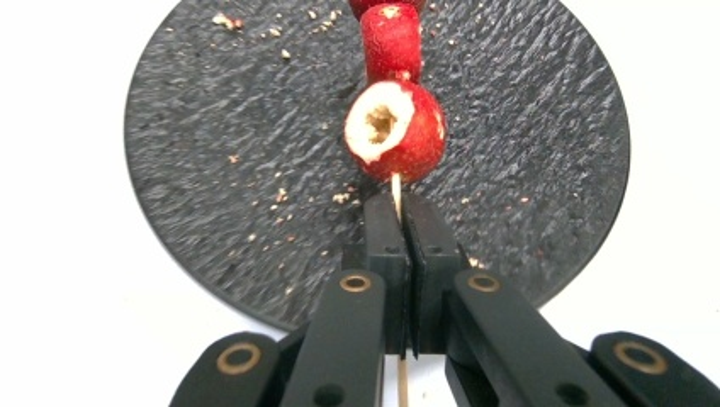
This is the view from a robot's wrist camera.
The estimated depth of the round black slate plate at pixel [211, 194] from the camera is 139 mm.
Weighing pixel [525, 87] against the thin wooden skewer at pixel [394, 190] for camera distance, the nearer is the thin wooden skewer at pixel [394, 190].
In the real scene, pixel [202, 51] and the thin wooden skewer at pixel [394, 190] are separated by 121 mm, point to point.
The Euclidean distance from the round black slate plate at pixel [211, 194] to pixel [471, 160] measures 106 mm.
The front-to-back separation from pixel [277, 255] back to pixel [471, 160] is 26 mm.
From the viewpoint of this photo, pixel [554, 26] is 176 mm away.
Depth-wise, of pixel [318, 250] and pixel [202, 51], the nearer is pixel [318, 250].
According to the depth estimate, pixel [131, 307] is 138 mm from the camera.
